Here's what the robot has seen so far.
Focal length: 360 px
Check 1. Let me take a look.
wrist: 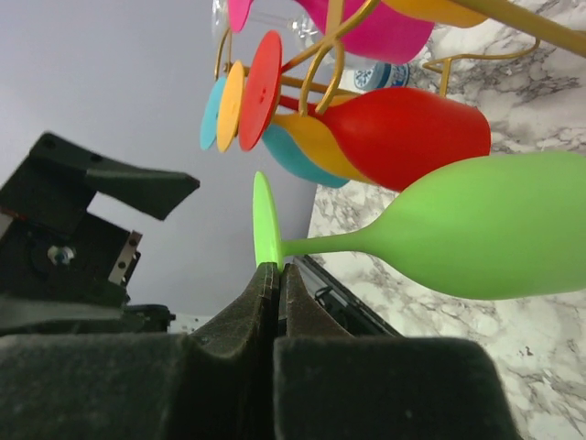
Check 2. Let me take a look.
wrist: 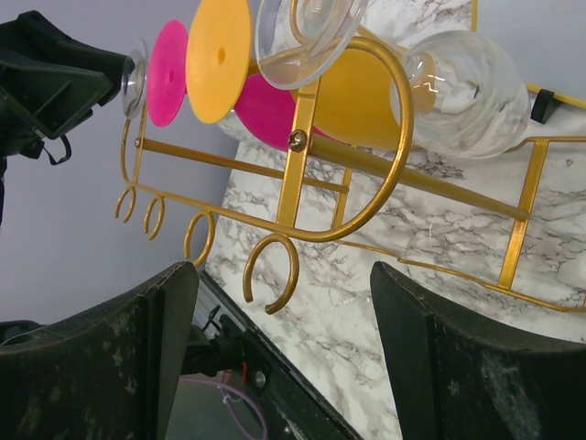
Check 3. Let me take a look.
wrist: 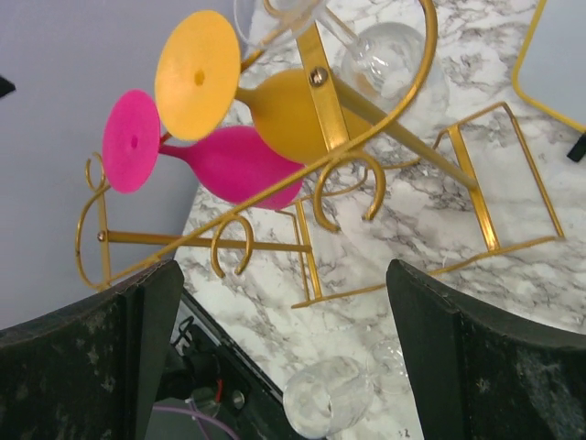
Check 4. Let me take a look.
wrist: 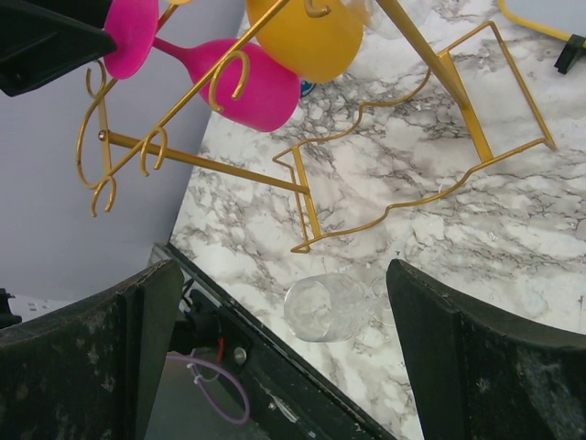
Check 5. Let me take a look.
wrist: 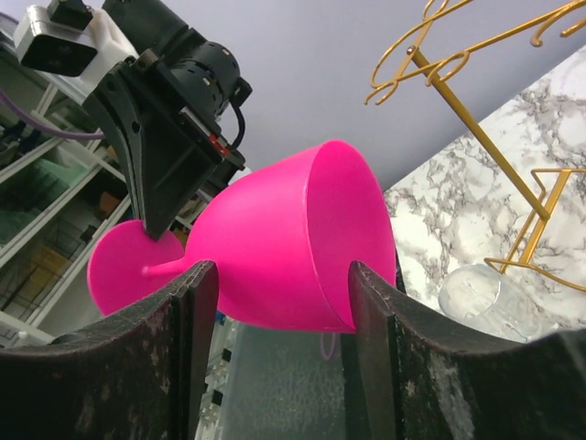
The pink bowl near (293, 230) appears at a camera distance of 145 mm.
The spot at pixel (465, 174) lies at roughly 696 mm from the camera.
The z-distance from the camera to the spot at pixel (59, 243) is 2248 mm.
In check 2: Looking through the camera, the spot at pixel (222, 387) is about 733 mm away.
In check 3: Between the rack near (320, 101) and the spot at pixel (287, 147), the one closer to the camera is the rack near (320, 101).
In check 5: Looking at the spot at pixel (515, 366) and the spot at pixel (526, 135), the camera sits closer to the spot at pixel (515, 366).
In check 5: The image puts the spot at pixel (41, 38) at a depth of 237 mm.
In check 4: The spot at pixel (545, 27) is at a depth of 369 mm.
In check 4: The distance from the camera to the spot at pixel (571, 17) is 346 mm.
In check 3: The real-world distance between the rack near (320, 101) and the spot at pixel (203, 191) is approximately 651 mm.
